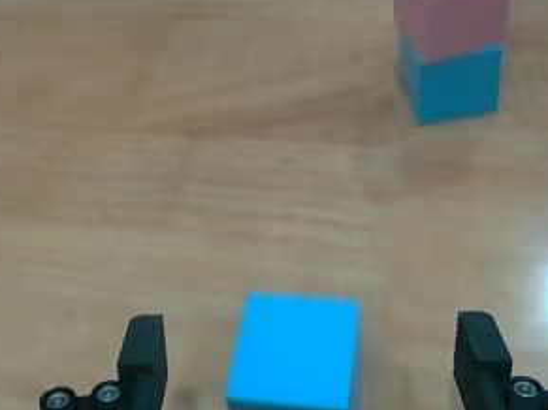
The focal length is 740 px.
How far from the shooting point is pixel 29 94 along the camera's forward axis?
0.315 metres

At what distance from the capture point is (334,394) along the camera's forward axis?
6.99 inches

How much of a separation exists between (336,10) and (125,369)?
0.214 metres

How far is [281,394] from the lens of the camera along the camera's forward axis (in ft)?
0.589

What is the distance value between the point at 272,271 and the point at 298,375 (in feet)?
0.201

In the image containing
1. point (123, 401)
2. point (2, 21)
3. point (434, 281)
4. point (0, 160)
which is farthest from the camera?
point (2, 21)

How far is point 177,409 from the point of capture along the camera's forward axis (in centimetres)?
21.3

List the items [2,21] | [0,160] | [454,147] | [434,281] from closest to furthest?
1. [434,281]
2. [454,147]
3. [0,160]
4. [2,21]

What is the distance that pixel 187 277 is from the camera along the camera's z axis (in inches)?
9.53

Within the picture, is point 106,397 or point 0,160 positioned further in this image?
point 0,160

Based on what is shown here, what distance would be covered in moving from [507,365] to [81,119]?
7.94 inches

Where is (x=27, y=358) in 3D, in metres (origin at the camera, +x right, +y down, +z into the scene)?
(-0.076, 0.047, 0.231)

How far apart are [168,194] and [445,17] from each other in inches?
4.48

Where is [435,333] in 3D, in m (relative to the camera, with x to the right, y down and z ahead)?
(0.047, 0.037, 0.218)

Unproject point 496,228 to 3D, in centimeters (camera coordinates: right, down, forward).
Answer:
(7.1, 0.7, 23.8)

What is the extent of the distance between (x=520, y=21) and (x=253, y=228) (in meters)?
0.148

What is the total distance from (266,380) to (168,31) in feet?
0.651

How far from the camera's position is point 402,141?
0.881 ft

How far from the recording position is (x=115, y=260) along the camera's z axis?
25.1 cm

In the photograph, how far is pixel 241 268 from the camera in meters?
0.242

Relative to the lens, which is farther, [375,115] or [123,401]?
[375,115]

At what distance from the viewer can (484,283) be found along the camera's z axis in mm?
226
